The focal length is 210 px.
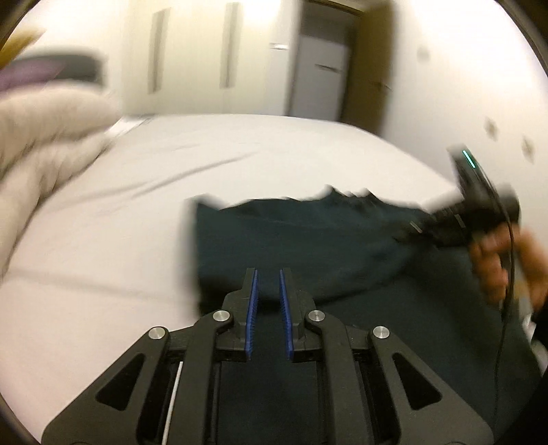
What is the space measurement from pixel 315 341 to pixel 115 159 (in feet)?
2.32

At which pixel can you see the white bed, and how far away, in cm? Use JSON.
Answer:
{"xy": [136, 205], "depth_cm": 32.0}

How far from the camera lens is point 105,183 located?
1.199ft

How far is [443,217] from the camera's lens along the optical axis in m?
0.18

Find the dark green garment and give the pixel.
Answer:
[308,240]

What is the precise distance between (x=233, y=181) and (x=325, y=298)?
0.31 m

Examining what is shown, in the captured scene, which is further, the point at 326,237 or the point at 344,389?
the point at 326,237

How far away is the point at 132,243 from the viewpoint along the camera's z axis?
252 millimetres

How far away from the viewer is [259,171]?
47.7 cm

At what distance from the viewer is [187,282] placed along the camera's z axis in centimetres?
22.1

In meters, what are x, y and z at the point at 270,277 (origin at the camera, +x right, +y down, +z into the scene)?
(-0.003, 0.047, 0.212)

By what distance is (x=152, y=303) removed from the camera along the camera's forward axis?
191mm

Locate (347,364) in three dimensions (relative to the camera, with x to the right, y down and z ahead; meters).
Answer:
(0.022, 0.039, 0.051)

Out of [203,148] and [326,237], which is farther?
[203,148]

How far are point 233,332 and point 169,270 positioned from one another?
0.632 feet

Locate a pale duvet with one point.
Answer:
[44,143]

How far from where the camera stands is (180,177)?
1.382ft

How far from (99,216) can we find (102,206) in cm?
3.2

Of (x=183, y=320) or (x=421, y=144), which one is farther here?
(x=421, y=144)

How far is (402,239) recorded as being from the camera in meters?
0.25
